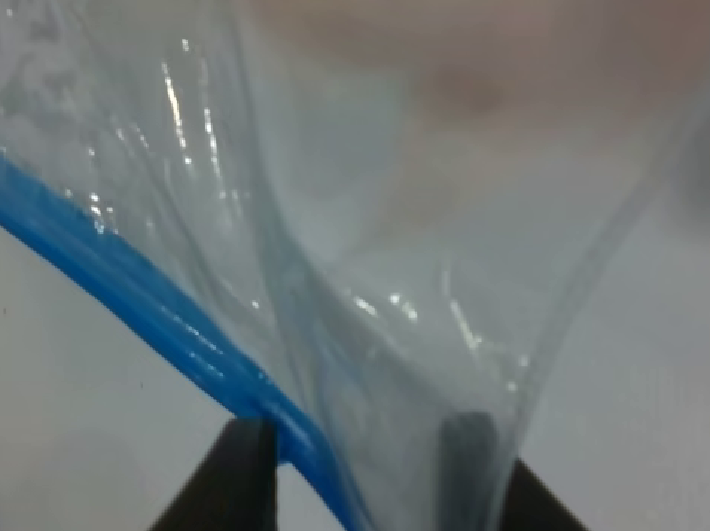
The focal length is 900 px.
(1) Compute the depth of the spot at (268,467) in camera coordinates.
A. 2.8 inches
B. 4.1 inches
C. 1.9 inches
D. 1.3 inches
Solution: B
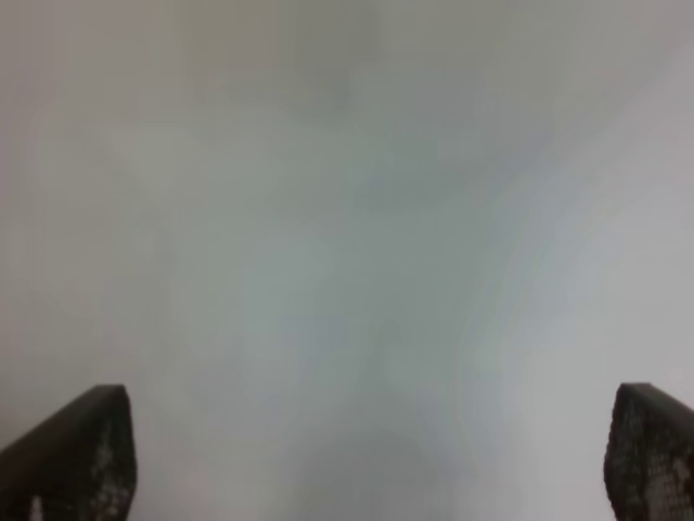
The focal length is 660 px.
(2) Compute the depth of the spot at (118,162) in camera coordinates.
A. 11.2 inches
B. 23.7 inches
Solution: A
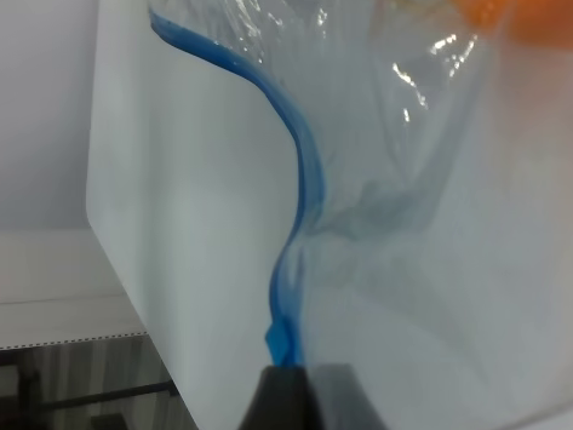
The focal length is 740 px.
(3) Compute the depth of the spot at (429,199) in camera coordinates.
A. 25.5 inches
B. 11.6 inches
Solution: B
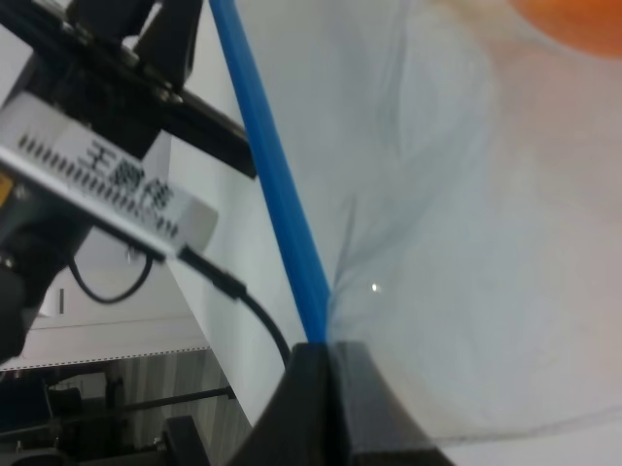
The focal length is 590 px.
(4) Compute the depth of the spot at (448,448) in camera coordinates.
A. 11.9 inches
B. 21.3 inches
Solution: A
